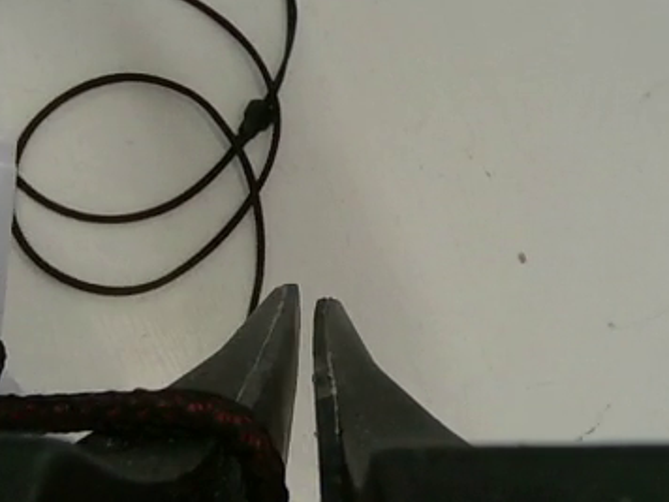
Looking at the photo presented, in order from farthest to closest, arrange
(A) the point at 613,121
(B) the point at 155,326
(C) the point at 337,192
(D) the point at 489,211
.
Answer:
(A) the point at 613,121, (D) the point at 489,211, (C) the point at 337,192, (B) the point at 155,326

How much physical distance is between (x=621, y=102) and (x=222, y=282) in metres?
0.302

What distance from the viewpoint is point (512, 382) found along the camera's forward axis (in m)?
0.436

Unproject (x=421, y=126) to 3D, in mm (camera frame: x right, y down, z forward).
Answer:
(53, -76, 446)

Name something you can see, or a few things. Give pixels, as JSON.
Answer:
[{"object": "cable", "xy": [128, 290]}]

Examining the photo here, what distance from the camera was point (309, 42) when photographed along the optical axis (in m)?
0.433

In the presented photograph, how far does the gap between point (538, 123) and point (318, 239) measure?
0.564 feet

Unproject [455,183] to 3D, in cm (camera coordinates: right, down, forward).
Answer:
(7.4, -4.1, 44.7)

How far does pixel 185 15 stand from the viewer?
0.410 m

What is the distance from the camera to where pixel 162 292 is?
38.0cm

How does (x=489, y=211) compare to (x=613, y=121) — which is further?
(x=613, y=121)

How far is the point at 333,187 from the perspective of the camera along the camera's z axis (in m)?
0.421

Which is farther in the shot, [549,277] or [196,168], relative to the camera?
[549,277]

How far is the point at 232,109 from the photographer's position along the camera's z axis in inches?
16.14

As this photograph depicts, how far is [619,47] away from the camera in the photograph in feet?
1.667

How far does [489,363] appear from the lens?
0.434 meters

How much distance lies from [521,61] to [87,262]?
0.982ft

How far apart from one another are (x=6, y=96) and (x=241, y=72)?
0.409ft
